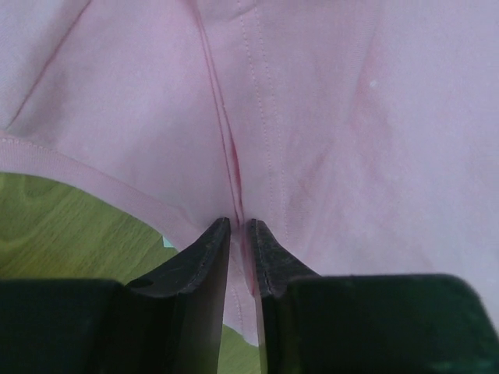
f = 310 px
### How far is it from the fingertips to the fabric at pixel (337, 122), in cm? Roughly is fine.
roughly 7 cm

